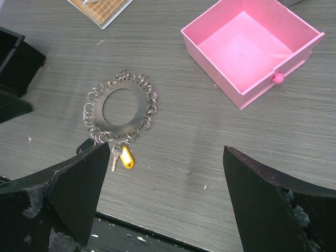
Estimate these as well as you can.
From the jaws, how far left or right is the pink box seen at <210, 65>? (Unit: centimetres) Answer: Approximately 7.3 centimeters to the right.
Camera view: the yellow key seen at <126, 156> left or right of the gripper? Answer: For the yellow key seen at <126, 156>, it's left.
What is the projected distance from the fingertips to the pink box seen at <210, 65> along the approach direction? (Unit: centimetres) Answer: The pink box seen at <210, 65> is 22.3 centimeters ahead.
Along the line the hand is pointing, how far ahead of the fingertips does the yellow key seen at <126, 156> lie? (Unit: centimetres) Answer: 13.0 centimeters ahead.
